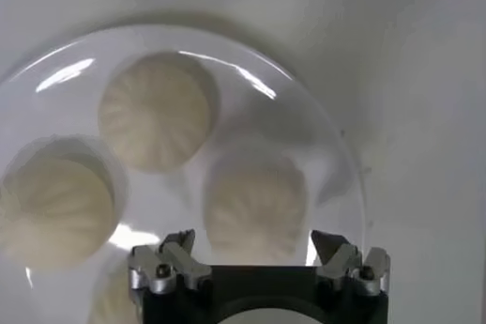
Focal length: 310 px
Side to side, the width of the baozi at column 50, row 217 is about 3.0 inches.
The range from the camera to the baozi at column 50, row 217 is 7.7 inches.
